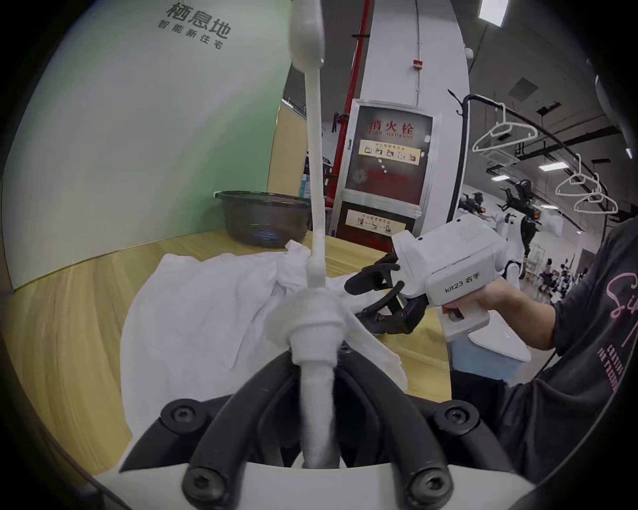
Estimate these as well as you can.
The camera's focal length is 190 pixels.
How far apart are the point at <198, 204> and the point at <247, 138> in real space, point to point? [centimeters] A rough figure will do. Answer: 35
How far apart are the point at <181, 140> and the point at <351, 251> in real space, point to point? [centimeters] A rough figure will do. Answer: 71
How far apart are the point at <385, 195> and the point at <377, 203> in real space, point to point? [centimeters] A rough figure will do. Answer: 8
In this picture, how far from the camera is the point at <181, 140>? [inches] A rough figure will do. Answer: 17
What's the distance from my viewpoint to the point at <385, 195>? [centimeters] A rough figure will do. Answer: 125
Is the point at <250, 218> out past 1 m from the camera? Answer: Nope.
